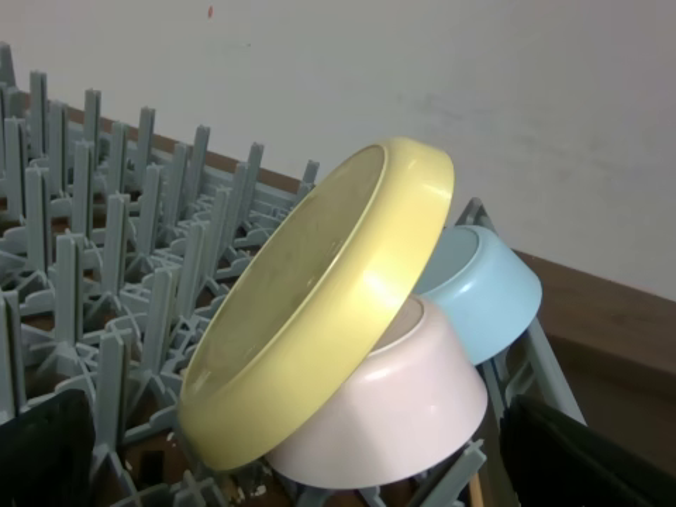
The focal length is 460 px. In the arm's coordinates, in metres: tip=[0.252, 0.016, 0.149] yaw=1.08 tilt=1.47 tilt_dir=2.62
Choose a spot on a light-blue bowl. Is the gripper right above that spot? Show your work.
Light-blue bowl: pixel (482, 283)
Spot straight below the gripper: below the image
Error right in the image ≈ 0.126 m
Error up in the image ≈ 0.157 m
Image right, in the arm's axes = (cos(yaw), sin(yaw)) = (cos(1.08), sin(1.08)) = (0.471, 0.882)
Image up, in the arm's axes = (-sin(yaw), cos(yaw)) = (-0.882, 0.471)
Move = error right × image right + error up × image up = 0.126 × (0.471, 0.882) + 0.157 × (-0.882, 0.471) = (-0.079, 0.185) m
Goal = tip + move = (0.252, 0.016) + (-0.079, 0.185) = (0.173, 0.201) m
Distance to move = √((-0.079)² + 0.185²) = 0.201 m
Lined up (within 0.02 m)? 0.201 ≥ 0.02, so no
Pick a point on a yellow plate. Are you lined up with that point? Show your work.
Yellow plate: pixel (326, 283)
Spot straight below the gripper: below the image
Error right in the image ≈ 0.011 m
Error up in the image ≈ 0.058 m
Image right, in the arm's axes = (cos(yaw), sin(yaw)) = (cos(1.08), sin(1.08)) = (0.471, 0.882)
Image up, in the arm's axes = (-sin(yaw), cos(yaw)) = (-0.882, 0.471)
Move = error right × image right + error up × image up = 0.011 × (0.471, 0.882) + 0.058 × (-0.882, 0.471) = (-0.046, 0.037) m
Goal = tip + move = (0.252, 0.016) + (-0.046, 0.037) = (0.206, 0.053) m
Distance to move = √((-0.046)² + 0.037²) = 0.059 m
Lined up (within 0.02 m)? 0.059 ≥ 0.02, so no
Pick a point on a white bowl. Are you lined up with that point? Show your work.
White bowl: pixel (400, 416)
Spot straight below the gripper: below the image
Error right in the image ≈ 0.061 m
Error up in the image ≈ 0.061 m
Image right, in the arm's axes = (cos(yaw), sin(yaw)) = (cos(1.08), sin(1.08)) = (0.471, 0.882)
Image up, in the arm's axes = (-sin(yaw), cos(yaw)) = (-0.882, 0.471)
Move = error right × image right + error up × image up = 0.061 × (0.471, 0.882) + 0.061 × (-0.882, 0.471) = (-0.025, 0.083) m
Goal = tip + move = (0.252, 0.016) + (-0.025, 0.083) = (0.227, 0.099) m
Distance to move = √((-0.025)² + 0.083²) = 0.087 m
Lined up (within 0.02 m)? 0.087 ≥ 0.02, so no
